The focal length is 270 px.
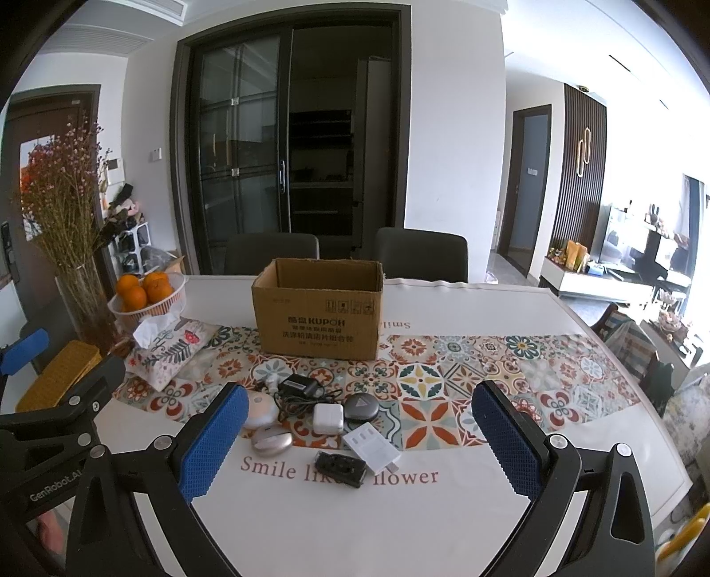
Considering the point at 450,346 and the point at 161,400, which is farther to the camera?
the point at 450,346

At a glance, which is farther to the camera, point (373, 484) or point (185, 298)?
point (185, 298)

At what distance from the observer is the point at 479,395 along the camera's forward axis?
0.101m

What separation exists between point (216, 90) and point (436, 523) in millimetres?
2235

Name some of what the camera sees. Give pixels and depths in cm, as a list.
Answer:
- worktop (310,523): 25.5 cm
- counter (466,306): 73.0 cm

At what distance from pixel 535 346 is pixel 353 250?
1.579 meters

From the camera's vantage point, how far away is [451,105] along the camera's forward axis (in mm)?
1206

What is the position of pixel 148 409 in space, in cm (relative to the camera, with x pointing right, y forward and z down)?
(-39.0, 36.8, 19.3)

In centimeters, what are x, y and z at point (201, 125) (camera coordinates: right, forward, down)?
(-108.4, 134.2, -123.5)

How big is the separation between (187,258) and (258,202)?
2.281 ft

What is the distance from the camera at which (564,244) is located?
229.0cm

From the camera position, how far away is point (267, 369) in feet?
1.638

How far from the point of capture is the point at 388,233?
1019 mm

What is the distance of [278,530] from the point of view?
241 mm

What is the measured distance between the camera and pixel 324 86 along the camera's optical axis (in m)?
2.161

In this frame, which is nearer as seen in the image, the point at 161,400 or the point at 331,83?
the point at 161,400

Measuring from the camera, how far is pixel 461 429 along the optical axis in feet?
1.266

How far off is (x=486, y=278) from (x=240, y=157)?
1957 mm
